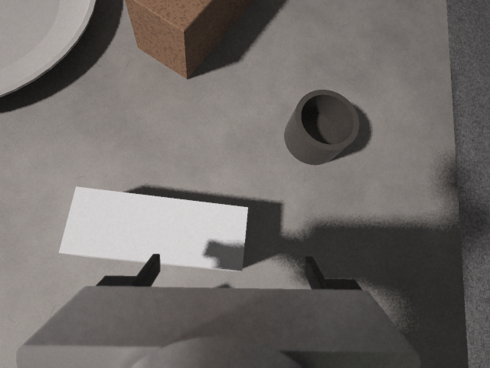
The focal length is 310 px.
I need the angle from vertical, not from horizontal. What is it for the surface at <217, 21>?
About 0 deg
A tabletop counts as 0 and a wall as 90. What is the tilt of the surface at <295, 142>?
About 89 deg
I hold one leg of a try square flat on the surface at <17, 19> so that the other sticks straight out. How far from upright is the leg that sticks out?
About 0 deg
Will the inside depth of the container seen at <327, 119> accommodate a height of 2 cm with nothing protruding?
Yes
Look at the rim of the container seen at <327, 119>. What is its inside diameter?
About 5 cm
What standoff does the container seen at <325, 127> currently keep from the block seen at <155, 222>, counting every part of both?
About 7 cm
